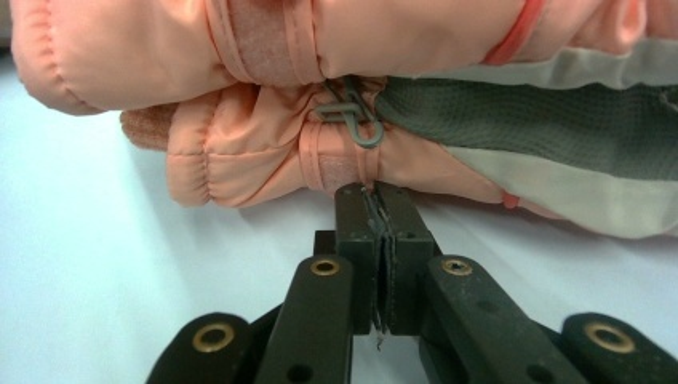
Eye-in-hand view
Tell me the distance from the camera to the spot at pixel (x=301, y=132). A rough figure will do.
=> around 11 centimeters
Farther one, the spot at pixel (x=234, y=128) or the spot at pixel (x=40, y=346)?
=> the spot at pixel (x=40, y=346)
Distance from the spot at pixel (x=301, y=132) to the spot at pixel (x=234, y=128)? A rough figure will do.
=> around 2 centimeters
